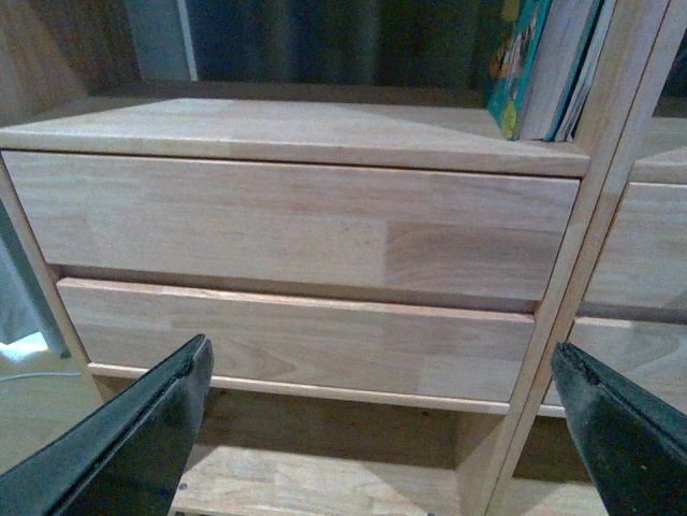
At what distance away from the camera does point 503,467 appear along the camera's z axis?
606 millimetres

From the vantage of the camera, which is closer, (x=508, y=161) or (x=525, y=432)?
(x=508, y=161)

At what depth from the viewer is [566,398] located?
0.097 m

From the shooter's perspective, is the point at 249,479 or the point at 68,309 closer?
the point at 68,309

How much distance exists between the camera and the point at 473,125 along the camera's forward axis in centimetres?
44.9

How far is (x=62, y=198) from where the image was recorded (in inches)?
17.28

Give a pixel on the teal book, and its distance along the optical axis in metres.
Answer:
(542,65), 0.363 metres

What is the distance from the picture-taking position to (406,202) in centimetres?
39.7

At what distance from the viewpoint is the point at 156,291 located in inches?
19.33

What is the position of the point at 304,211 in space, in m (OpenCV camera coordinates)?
(-0.037, -0.050, 0.413)

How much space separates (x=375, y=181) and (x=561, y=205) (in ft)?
0.555

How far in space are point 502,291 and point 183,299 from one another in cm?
35.1

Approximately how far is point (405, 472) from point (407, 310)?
0.485m

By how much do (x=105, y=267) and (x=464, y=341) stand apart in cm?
41.2

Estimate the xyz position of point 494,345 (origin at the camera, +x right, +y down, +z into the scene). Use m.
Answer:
(0.170, 0.092, 0.479)

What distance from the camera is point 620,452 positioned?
0.080 metres

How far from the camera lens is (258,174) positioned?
1.308 feet

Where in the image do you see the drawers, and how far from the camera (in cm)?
(323,473), 80.5 cm

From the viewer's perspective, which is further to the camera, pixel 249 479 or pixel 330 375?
pixel 249 479
